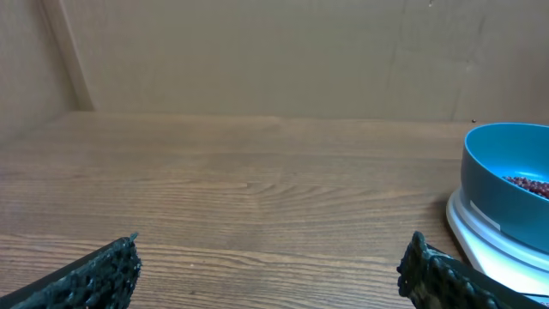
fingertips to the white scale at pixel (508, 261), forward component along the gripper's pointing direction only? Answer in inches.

4.6 inches

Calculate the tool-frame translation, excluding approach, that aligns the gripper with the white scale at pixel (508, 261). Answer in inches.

Right 8.6 inches, down 5.1 inches

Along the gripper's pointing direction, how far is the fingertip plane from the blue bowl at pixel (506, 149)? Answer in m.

0.235 meters

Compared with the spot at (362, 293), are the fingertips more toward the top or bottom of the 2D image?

Top

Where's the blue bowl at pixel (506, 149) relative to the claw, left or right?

Right

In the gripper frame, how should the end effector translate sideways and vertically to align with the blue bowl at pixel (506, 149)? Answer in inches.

Right 11.1 inches, down 2.7 inches

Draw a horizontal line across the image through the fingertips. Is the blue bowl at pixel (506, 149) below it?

No

